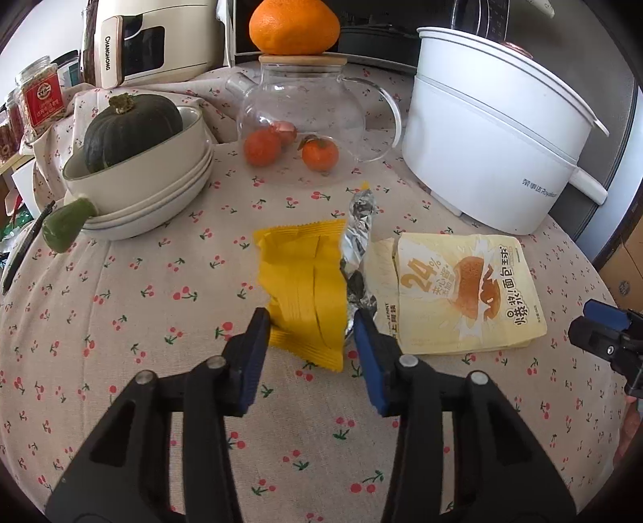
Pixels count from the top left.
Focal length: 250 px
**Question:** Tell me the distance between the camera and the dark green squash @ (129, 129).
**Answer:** Maybe 5.4 in.

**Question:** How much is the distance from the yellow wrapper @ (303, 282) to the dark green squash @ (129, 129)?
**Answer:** 7.0 in or so.

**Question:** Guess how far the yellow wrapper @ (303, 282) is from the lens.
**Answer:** That's 4.4 in.

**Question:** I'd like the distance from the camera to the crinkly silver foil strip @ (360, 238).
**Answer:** Its depth is about 5.6 in.

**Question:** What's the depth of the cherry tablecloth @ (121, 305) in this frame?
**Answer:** Roughly 5.4 in from the viewpoint.

